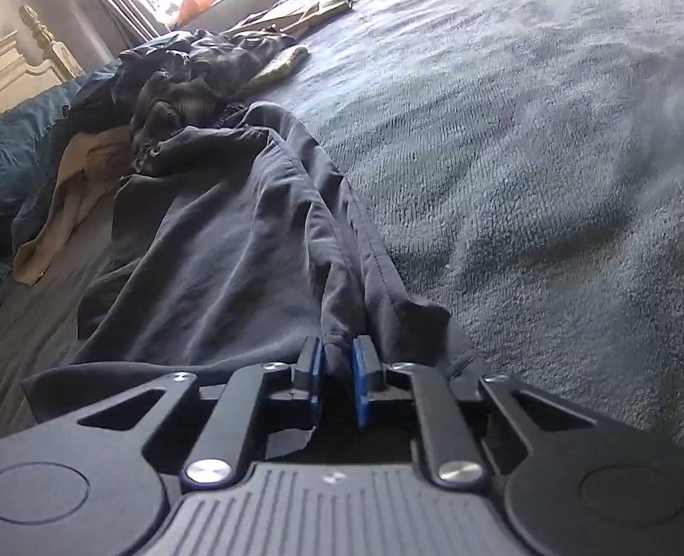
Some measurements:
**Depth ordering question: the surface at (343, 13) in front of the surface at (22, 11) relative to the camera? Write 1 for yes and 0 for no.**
1

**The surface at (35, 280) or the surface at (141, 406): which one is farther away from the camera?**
The surface at (35, 280).

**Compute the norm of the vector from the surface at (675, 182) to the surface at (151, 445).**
232 mm.

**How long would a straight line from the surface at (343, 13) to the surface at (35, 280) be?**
774 mm.

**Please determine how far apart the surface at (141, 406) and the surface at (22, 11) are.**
2414 mm.

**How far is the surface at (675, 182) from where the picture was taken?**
160 mm.

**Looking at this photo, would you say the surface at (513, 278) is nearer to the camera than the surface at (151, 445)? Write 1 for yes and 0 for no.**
0

